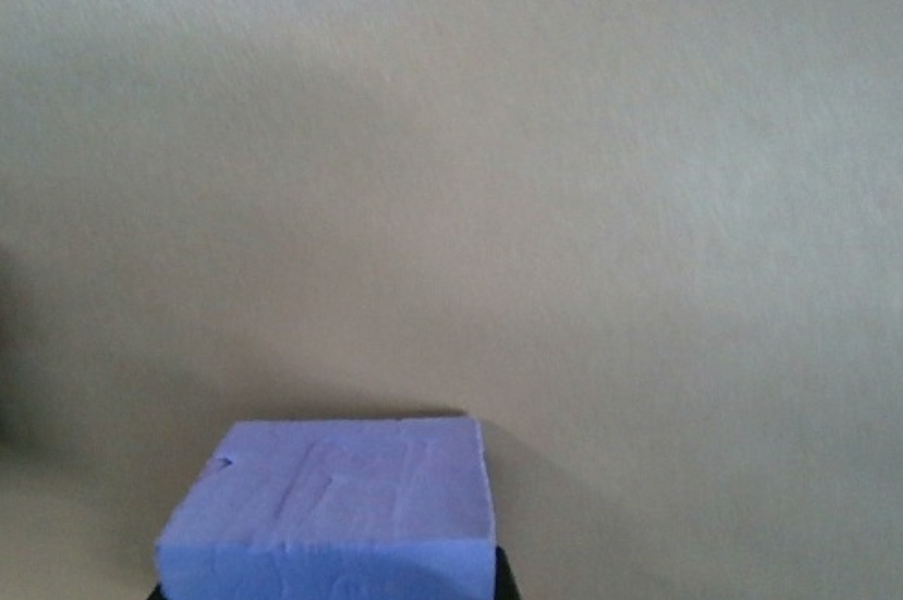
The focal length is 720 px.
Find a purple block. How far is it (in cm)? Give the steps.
Location: (328, 547)
Endpoints: (164, 592), (492, 592)
Apparent size = 492 − 164 = 328 px
Physical size ≈ 5.8 cm
Depth = focal length × physical size / apparent size = 720 × 5.8 / 328 = 12.7 cm
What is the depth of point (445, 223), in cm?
16.5
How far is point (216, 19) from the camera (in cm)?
15.8
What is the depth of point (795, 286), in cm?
16.1
